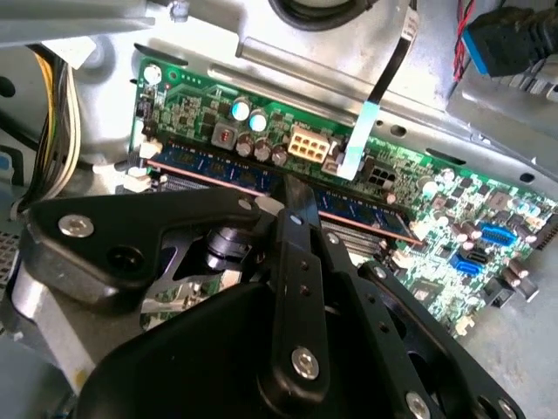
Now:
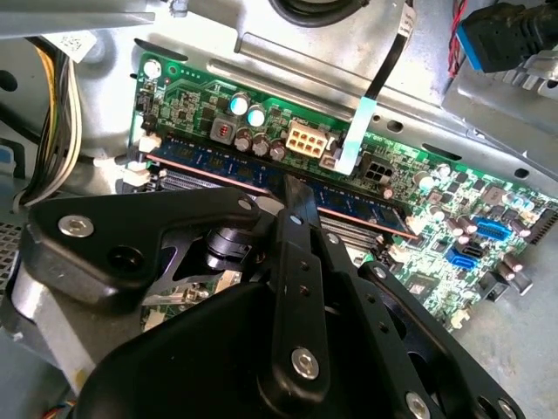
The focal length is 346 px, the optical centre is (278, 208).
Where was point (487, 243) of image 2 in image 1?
[492, 248]
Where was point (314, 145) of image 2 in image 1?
[316, 150]
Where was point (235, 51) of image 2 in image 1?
[237, 55]
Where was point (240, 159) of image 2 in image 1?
[241, 164]
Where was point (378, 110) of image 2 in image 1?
[381, 115]
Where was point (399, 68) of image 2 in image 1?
[402, 72]
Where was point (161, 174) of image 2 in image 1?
[162, 179]
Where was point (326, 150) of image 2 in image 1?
[328, 155]
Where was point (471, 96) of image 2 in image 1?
[476, 101]
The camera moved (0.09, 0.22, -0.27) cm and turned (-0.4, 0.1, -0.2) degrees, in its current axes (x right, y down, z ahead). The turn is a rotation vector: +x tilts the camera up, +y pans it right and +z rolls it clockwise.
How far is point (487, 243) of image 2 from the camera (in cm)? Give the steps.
Match in image 1: (492, 248)
Lens distortion: small
Without the rotation = (492, 248) rotated by (0.4, -0.1, 0.2) degrees = (491, 246)
Disparity in x = 491 - 487 = 4 px, too small to triangulate
Estimated depth ≈ 21.5 cm
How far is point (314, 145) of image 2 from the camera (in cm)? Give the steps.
Match in image 1: (316, 150)
Lens distortion: small
Without the rotation = (316, 150) rotated by (0.4, -0.1, 0.2) degrees = (316, 148)
Disparity in y = 148 - 145 = 3 px, too small to triangulate
Estimated depth ≈ 16.9 cm
